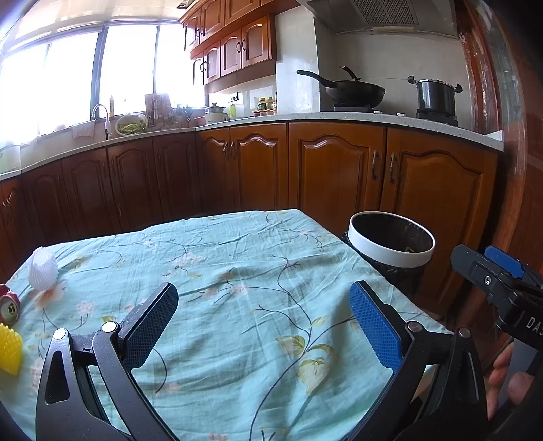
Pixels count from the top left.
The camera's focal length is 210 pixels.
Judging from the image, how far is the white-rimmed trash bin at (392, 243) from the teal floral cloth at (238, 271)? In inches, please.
15.8 inches

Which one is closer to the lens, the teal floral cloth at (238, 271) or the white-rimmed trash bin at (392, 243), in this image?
the teal floral cloth

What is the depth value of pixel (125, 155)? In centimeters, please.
117.3 centimeters

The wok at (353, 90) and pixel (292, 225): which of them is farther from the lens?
the wok at (353, 90)

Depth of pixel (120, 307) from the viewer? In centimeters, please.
23.6 centimeters

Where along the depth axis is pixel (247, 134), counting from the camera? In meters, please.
1.115 meters

